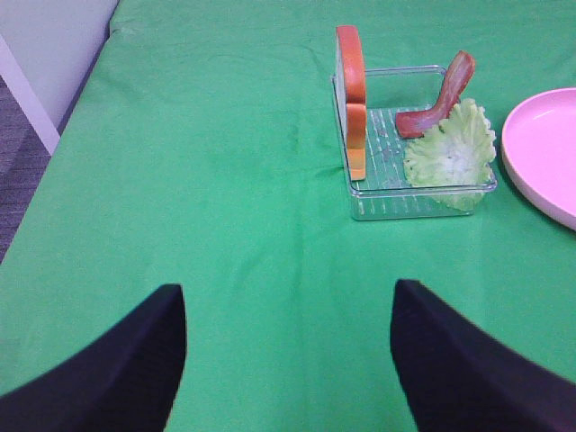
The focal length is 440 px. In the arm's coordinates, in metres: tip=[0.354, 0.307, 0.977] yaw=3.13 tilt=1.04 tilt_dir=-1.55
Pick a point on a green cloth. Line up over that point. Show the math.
Green cloth: at (208, 180)
Where the gripper would land: below the picture
Error right in the picture ≈ -0.091 m
Error up in the picture ≈ 0.266 m
Picture right, in the arm's axes = (cos(yaw), sin(yaw)) = (cos(3.13), sin(3.13)) = (-1.000, 0.012)
Picture up, in the arm's axes = (-sin(yaw), cos(yaw)) = (-0.012, -1.000)
Move = error right · picture right + error up · picture up = -0.091 · (-1.000, 0.012) + 0.266 · (-0.012, -1.000) = (0.088, -0.267) m
Goal = tip + move = (0.354, 0.307) + (0.088, -0.267) = (0.442, 0.040) m
Length of the move = √(0.088² + (-0.267)²) = 0.281 m
Already lined up (within 0.02 m)? 0.281 ≥ 0.02, so no
